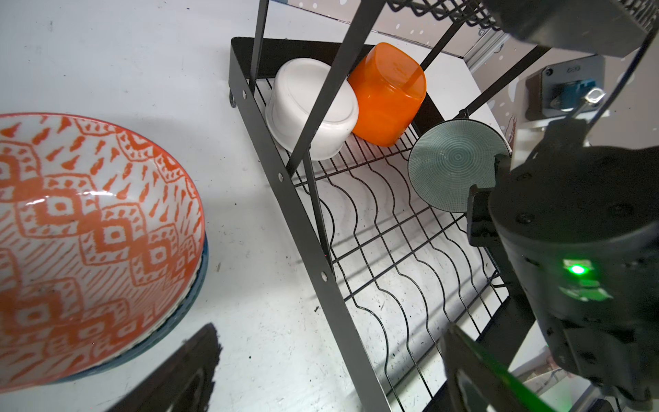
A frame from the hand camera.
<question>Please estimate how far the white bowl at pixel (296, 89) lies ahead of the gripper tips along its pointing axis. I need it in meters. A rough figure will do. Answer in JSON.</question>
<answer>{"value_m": 0.21}</answer>
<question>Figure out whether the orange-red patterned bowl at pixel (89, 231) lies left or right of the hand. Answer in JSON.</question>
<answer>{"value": "left"}</answer>
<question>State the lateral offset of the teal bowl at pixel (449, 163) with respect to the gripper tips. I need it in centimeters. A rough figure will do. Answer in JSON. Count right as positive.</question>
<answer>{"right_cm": 16}</answer>
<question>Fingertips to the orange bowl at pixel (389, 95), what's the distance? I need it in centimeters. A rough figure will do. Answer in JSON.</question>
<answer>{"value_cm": 26}</answer>
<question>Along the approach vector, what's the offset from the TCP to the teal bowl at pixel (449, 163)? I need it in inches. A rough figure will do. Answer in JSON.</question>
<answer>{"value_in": 9}</answer>
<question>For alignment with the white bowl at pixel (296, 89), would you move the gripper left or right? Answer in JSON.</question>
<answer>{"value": "left"}</answer>
